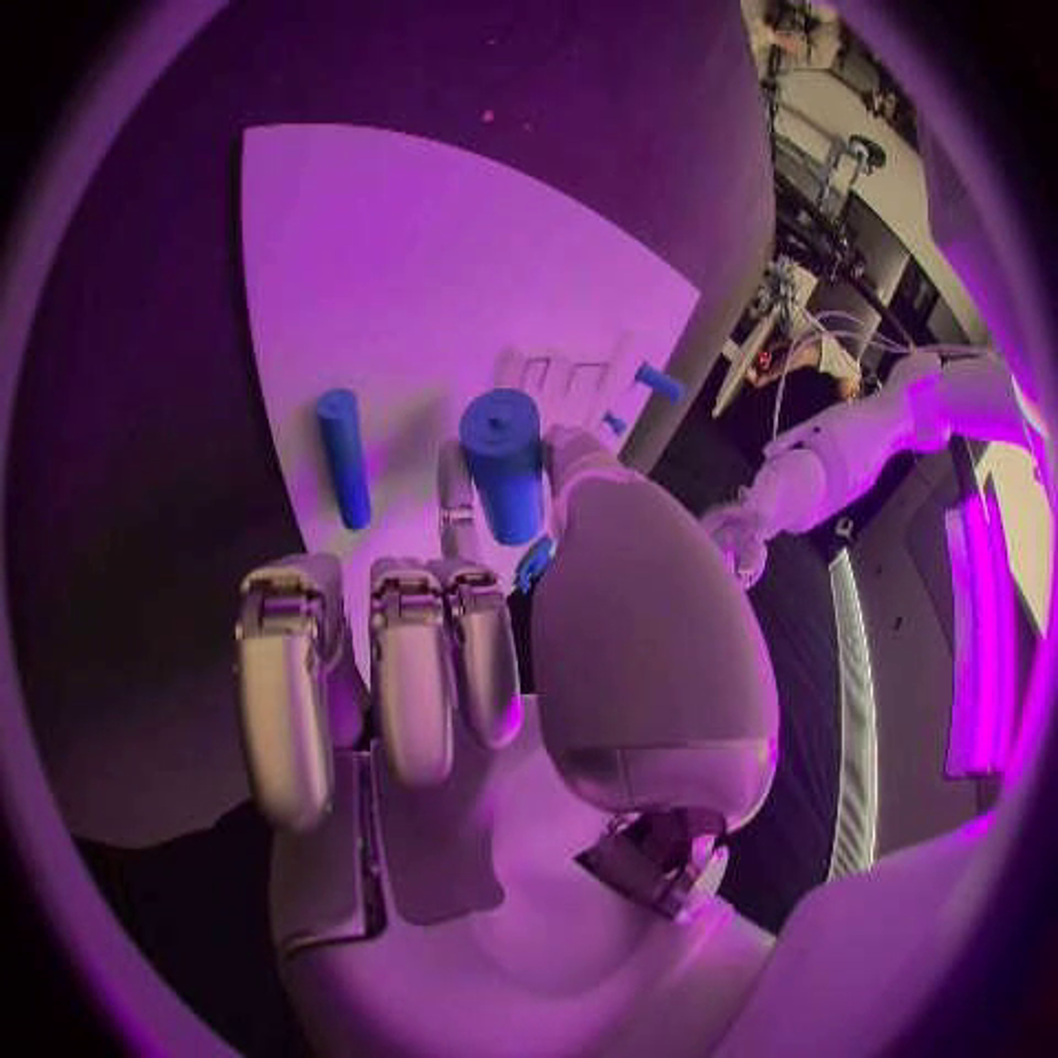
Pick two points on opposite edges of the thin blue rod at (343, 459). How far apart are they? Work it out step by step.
Actual size ≈ 4.7 cm
Edges: (334, 388), (352, 530)
Apparent size = √((352 - 334)² + (530 - 388)²) = 143 px
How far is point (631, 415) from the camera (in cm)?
33.0
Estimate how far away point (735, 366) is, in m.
1.239
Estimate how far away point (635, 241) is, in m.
0.142
